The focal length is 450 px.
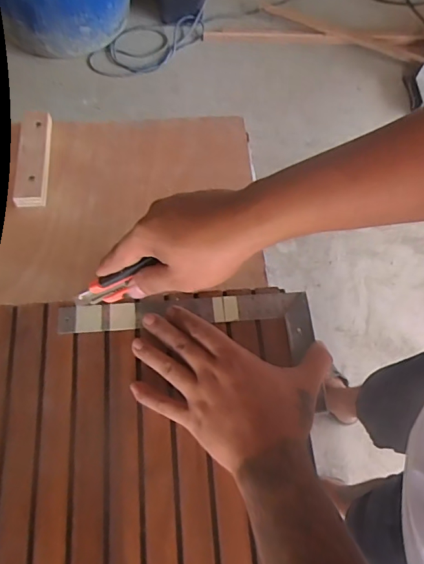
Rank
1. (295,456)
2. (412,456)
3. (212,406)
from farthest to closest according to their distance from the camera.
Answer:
(412,456) > (212,406) > (295,456)

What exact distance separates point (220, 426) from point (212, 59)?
1850 mm

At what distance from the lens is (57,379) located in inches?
16.77

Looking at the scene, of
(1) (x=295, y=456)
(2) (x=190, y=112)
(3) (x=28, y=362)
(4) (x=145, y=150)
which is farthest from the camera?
(2) (x=190, y=112)

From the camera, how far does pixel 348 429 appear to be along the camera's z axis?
1.280 metres

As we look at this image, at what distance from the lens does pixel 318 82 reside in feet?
6.116

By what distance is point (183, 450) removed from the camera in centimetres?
40.1

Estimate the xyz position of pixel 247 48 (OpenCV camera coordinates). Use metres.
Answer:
(0.154, -1.004, 1.933)

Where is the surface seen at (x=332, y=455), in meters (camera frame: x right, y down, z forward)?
(0.342, 0.494, 1.275)

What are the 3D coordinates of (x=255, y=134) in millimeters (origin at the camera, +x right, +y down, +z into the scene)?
(181, -613, 1868)

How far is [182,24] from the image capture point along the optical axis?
1.996m

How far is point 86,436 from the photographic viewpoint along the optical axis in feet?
1.347

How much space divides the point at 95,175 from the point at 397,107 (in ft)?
5.382

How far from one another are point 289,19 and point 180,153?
1781 mm

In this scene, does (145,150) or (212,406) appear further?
(145,150)

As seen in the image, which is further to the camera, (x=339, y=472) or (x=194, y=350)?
(x=339, y=472)

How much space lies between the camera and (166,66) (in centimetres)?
187.1

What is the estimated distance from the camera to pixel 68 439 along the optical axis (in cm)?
40.8

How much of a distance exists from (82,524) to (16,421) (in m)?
0.110

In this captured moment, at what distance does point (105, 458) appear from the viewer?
1.328 ft

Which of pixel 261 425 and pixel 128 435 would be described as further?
pixel 128 435

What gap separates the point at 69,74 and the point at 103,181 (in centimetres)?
150.3

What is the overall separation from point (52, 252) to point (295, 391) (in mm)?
320
